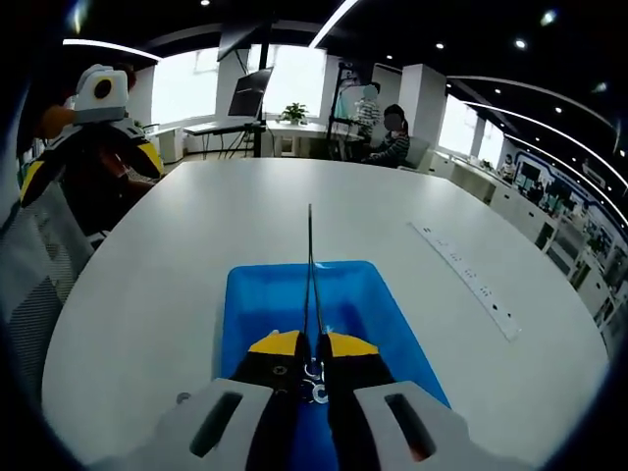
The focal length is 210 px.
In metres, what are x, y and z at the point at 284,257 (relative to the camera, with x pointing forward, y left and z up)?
(0.252, 0.038, -0.022)

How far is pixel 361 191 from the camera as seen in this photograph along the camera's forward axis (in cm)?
48.5

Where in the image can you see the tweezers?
(311,263)

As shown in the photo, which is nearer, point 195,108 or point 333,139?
point 333,139

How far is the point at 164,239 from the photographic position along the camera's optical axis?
245 millimetres

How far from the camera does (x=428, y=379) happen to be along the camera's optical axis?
0.092 meters

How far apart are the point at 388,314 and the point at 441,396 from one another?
0.078 metres

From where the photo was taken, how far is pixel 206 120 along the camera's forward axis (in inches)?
133.85

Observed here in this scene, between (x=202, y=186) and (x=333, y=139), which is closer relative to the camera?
(x=202, y=186)

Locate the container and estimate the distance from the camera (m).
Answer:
(358, 300), 0.186 m

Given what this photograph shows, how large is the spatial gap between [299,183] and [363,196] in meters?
0.151

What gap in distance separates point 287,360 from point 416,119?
14.315ft

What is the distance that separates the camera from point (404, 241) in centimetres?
31.7

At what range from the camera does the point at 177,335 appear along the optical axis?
0.141 m

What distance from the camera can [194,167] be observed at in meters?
0.553

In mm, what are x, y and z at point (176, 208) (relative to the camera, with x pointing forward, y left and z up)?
(324, 260, 59)

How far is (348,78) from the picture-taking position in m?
1.451

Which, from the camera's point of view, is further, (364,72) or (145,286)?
(364,72)

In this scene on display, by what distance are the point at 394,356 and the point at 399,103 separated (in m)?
4.764
